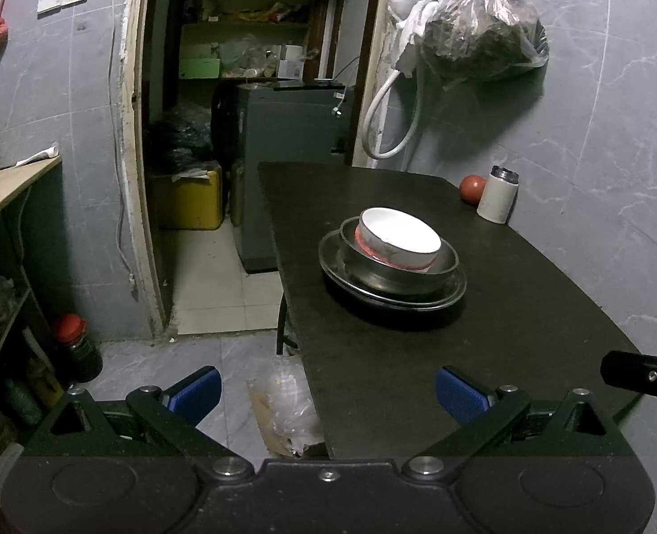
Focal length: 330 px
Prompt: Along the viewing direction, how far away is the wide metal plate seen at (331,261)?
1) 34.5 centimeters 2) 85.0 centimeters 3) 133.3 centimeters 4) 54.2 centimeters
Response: 1

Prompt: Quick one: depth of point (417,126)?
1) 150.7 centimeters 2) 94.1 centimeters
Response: 2

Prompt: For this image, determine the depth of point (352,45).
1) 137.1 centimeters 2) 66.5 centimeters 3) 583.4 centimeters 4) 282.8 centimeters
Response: 1

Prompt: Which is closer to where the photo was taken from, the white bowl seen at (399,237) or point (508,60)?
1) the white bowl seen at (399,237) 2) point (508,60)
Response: 1

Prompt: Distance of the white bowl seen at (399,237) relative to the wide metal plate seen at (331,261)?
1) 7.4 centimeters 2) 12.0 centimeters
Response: 1

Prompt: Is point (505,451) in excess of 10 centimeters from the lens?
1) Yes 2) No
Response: 2

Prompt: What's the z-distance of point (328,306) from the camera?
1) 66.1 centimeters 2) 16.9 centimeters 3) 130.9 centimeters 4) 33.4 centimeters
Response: 4

